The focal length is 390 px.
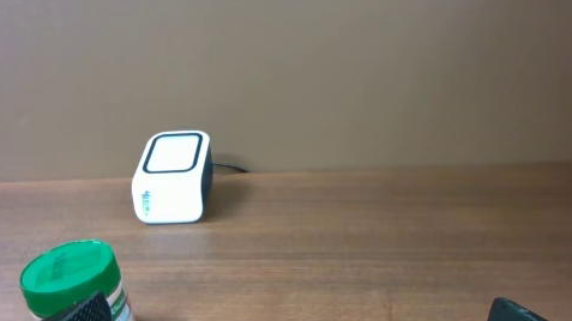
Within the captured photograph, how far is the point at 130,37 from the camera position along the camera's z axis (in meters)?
0.58

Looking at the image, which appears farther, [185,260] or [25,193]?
[25,193]

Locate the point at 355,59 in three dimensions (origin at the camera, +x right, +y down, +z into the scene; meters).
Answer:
(0.102, -0.148, 0.572)

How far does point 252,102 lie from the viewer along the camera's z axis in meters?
0.61

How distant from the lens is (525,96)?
1.906 feet

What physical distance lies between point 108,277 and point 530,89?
610 millimetres

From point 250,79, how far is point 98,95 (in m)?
0.24

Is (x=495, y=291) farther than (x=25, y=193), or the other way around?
(x=25, y=193)

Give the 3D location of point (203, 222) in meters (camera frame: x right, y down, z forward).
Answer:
(-0.108, 0.081, 0.510)

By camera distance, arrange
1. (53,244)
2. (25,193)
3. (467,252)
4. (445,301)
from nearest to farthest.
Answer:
(445,301)
(467,252)
(53,244)
(25,193)

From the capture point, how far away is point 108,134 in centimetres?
64.0

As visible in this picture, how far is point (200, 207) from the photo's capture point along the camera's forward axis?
503mm

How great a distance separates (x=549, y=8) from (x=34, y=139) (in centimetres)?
80.8

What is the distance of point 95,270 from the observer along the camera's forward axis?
0.29 metres

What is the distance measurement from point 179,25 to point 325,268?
0.40 meters

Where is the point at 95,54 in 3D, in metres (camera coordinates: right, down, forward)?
(-0.282, -0.157, 0.589)

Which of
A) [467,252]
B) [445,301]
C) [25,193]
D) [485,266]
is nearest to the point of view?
[445,301]

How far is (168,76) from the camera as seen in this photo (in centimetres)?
59.6

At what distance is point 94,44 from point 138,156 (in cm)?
18.1

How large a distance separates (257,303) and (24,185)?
0.51m

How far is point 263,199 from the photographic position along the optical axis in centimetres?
56.1

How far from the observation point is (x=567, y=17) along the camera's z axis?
0.53 meters
